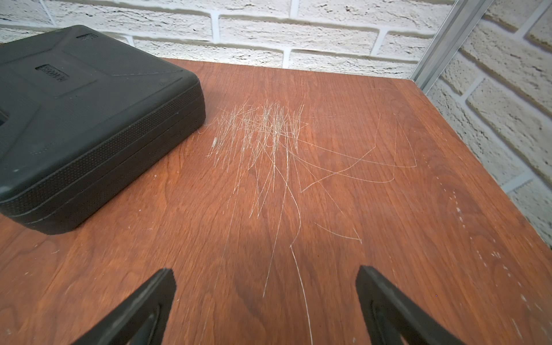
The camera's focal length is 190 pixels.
<question>Tell me how far it is between the case at (89, 119) and the spot at pixel (313, 207).</question>
<answer>Approx. 20.6 centimeters.</answer>
<question>Tell me how far it is between the spot at pixel (55, 159) and the spot at pixel (347, 327).</question>
<answer>Approx. 23.2 centimeters.</answer>
<question>Tell me how far it is between the spot at pixel (82, 315) and the spot at pixel (127, 176).</question>
<answer>Approx. 10.1 centimeters.</answer>
<question>Tell me how far it is between the spot at pixel (165, 139) and the spot at pixel (218, 23).</question>
<answer>Approx. 26.6 centimeters.</answer>
<question>what is distance of the case at (89, 119) to the camera</question>
<answer>Approx. 15.7 centimeters.</answer>
<question>Is the spot at pixel (313, 207) less than 8 centimeters from the camera? Write 1 for yes and 0 for no.</question>
<answer>0</answer>
